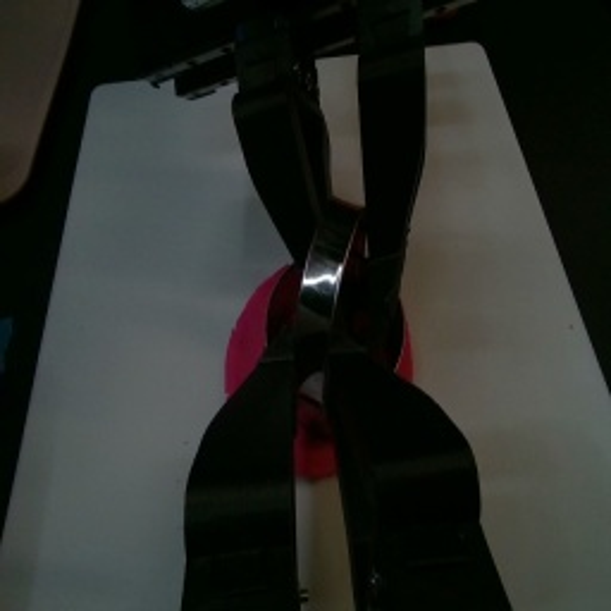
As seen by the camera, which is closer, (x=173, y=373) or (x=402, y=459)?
(x=402, y=459)

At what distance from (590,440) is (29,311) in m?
0.262

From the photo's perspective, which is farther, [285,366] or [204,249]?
[204,249]

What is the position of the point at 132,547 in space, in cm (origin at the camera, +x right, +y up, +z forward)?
(-7.0, -7.4, 15.1)

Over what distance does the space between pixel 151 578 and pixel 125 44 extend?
224 millimetres

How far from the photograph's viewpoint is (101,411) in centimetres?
16.7

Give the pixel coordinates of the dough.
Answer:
(258, 359)

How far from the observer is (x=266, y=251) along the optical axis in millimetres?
188

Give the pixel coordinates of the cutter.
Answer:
(328, 258)

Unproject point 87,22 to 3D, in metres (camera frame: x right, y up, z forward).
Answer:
(-0.139, 0.135, 0.234)

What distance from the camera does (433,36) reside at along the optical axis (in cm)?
22.7

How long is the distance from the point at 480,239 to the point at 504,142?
0.050 m

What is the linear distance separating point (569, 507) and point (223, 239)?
0.178 meters

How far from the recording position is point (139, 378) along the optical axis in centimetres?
17.0

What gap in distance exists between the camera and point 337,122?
8.31 inches

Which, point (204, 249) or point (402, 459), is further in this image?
point (204, 249)

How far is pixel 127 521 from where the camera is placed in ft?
0.504

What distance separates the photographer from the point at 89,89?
0.219 meters

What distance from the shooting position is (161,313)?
0.585 ft
